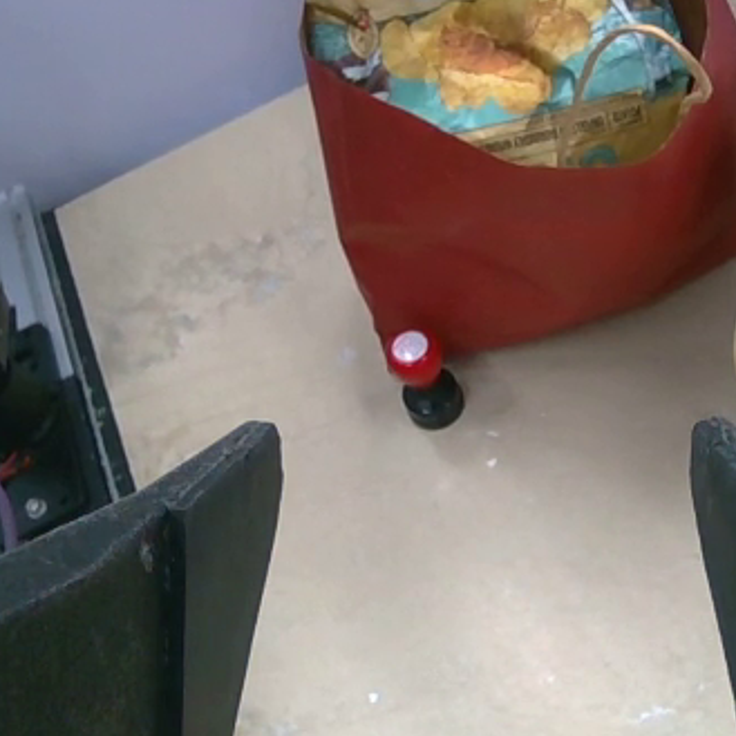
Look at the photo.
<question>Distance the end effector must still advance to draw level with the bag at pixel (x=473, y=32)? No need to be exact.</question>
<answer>15 in</answer>
